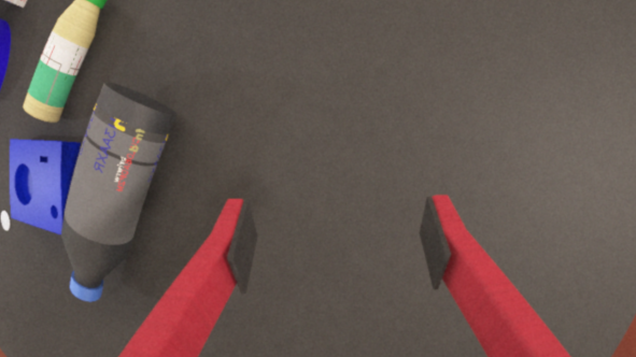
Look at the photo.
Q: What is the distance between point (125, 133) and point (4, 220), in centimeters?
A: 29.9
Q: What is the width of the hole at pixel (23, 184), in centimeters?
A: 4.2
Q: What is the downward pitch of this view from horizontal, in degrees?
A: 81
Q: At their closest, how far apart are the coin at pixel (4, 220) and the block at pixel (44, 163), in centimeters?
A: 5.1
